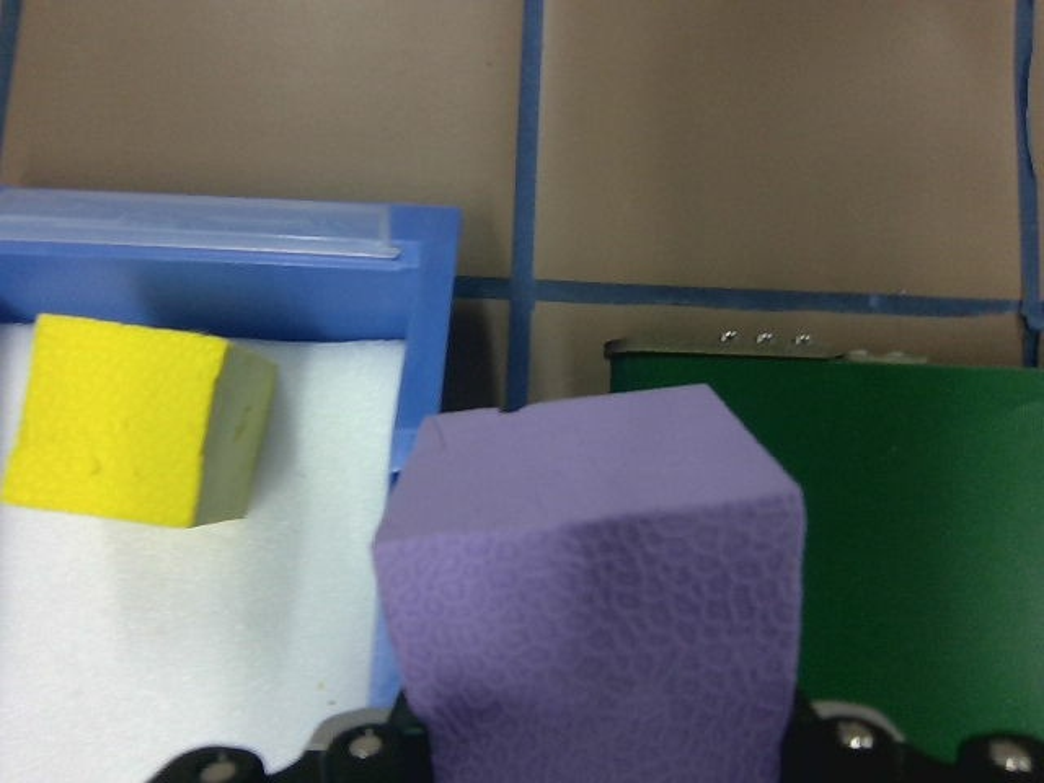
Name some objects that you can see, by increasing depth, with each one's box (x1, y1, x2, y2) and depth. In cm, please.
1. yellow foam block: [3, 315, 276, 527]; 23.2 cm
2. green box: [607, 343, 1044, 759]; 26.9 cm
3. blue plastic bin: [0, 188, 460, 473]; 26.9 cm

